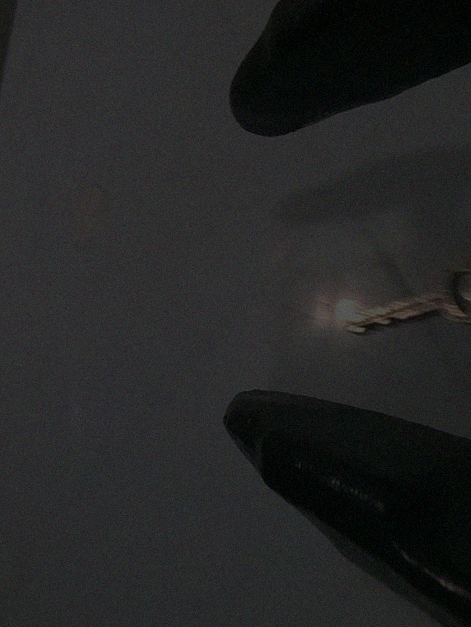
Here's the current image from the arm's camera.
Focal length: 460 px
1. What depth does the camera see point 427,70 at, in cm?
The depth is 7.7 cm.
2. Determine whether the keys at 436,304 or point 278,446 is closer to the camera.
I'd say point 278,446.
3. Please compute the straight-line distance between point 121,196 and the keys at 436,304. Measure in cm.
approx 20.7 cm
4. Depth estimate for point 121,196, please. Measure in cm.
That's 27.9 cm.
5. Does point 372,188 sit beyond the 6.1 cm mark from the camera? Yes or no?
Yes
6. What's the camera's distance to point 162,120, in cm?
25.5 cm.
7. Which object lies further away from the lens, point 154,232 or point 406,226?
Probably point 154,232.
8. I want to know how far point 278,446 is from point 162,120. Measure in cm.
About 22.8 cm.
